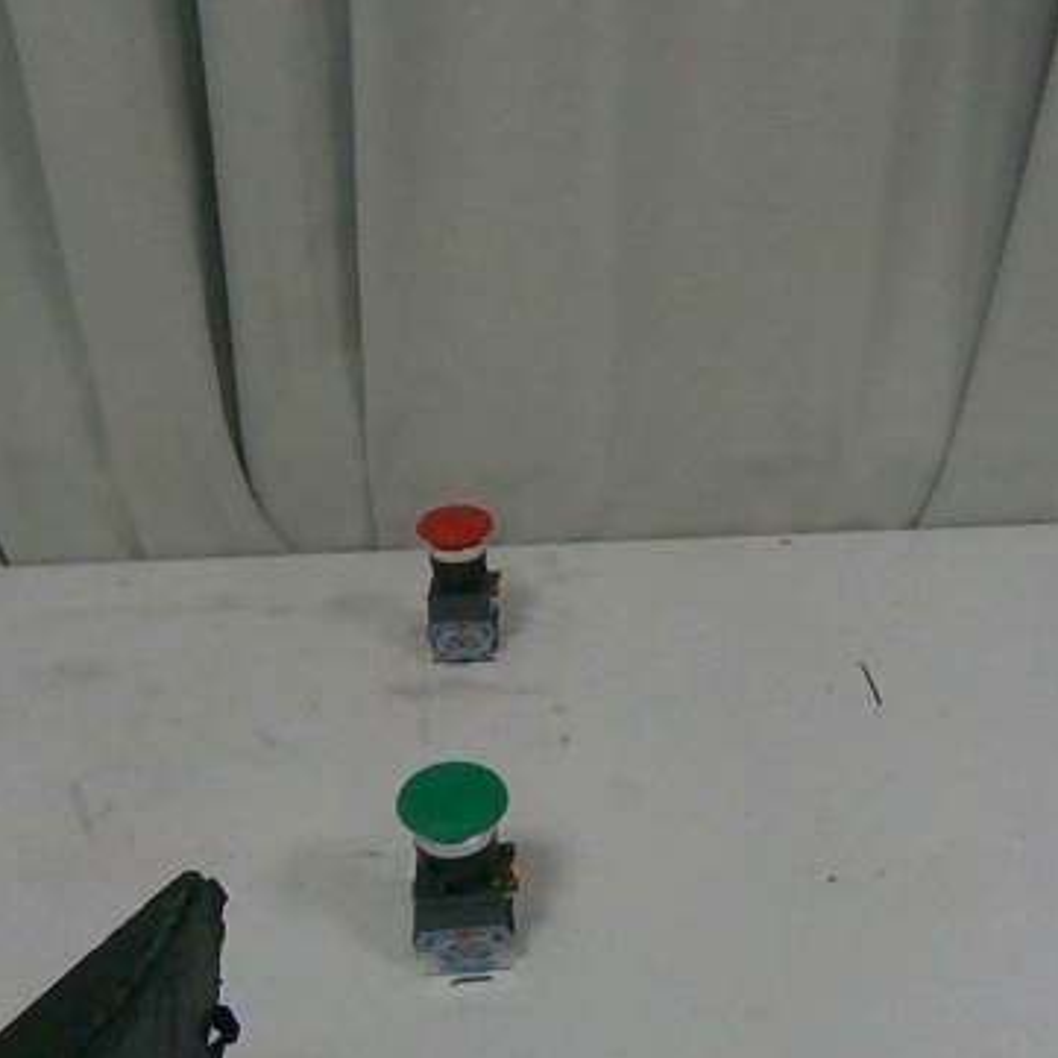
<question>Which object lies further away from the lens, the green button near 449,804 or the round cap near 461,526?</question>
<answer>round cap</answer>
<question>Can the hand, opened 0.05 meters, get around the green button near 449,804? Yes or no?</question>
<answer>yes</answer>
